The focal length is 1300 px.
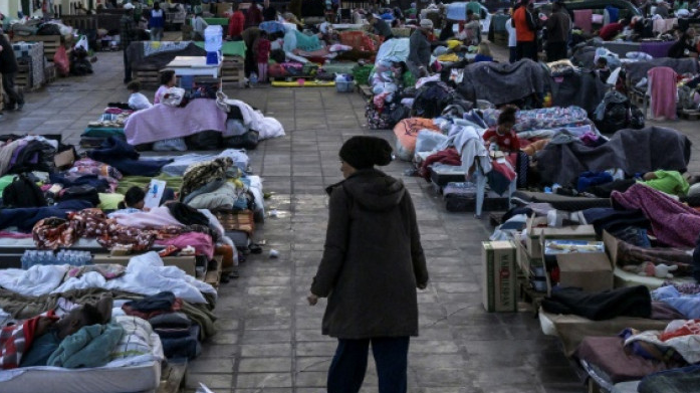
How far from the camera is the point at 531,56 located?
24.1m

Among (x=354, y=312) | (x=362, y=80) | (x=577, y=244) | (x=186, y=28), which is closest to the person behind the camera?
(x=354, y=312)

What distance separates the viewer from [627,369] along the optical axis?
6902mm

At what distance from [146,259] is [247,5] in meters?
24.1

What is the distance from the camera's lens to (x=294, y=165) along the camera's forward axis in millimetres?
15577

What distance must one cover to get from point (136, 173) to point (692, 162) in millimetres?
6687

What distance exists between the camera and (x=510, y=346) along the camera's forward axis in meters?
8.39

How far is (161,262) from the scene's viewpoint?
29.1ft

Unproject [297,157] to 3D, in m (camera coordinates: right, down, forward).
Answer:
(-0.65, -0.49, 16.19)

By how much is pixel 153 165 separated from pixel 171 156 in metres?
2.34

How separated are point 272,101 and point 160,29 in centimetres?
1304

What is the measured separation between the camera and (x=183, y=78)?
68.2 feet

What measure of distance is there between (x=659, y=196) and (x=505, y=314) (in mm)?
2111

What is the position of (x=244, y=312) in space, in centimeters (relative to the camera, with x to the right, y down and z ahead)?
(-75, 82, 924)

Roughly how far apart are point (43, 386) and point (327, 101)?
623 inches

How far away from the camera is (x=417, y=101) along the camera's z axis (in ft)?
59.3

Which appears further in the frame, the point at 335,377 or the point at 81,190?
the point at 81,190

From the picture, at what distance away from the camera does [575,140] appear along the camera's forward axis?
1353cm

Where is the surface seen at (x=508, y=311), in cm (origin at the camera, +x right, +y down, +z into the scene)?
(112, 81, 917)

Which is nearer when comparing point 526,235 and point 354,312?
point 354,312

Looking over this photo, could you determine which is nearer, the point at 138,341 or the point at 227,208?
the point at 138,341

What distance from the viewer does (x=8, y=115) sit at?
20.4 m

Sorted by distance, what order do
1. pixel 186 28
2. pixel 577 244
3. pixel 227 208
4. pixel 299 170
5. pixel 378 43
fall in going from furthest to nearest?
pixel 186 28, pixel 378 43, pixel 299 170, pixel 227 208, pixel 577 244
